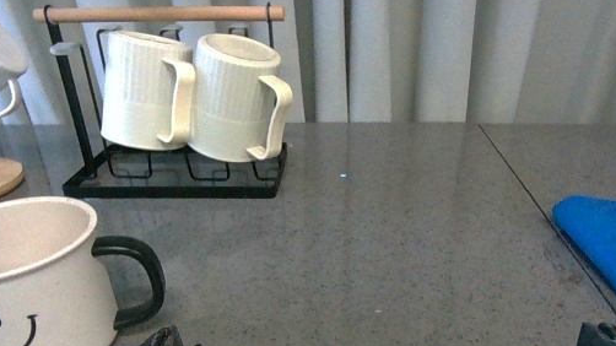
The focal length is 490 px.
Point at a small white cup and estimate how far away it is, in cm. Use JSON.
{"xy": [149, 80], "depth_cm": 43.6}
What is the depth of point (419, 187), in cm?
53.1
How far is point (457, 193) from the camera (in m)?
0.515
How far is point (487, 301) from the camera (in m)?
0.359
